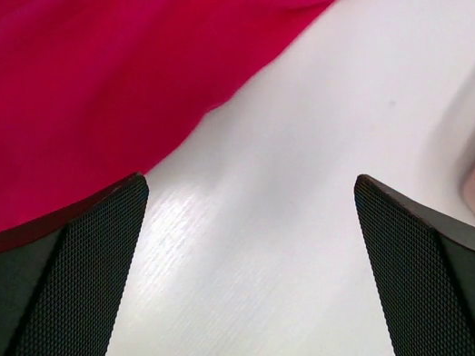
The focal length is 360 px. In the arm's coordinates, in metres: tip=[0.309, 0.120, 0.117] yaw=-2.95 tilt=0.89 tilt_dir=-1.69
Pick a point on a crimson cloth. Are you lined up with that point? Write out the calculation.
Crimson cloth: pixel (111, 29)
Going straight down, the gripper lands at: (197, 157)
Gap right in the image: about -0.054 m
Gap up in the image: about 0.079 m
Image right, in the arm's axes = (cos(yaw), sin(yaw)) = (cos(-2.95), sin(-2.95)) = (-0.982, -0.190)
Image up, in the arm's axes = (-sin(yaw), cos(yaw)) = (0.190, -0.982)
Move = gap right * image right + gap up * image up = -0.054 * (-0.982, -0.190) + 0.079 * (0.190, -0.982) = (0.068, -0.067) m
Target = tip + move = (0.309, 0.120) + (0.068, -0.067) = (0.377, 0.053) m
Length of the move = sqrt(0.068^2 + (-0.067)^2) = 0.095 m
Lined up (within 0.02 m)? 0.095 >= 0.02, so no
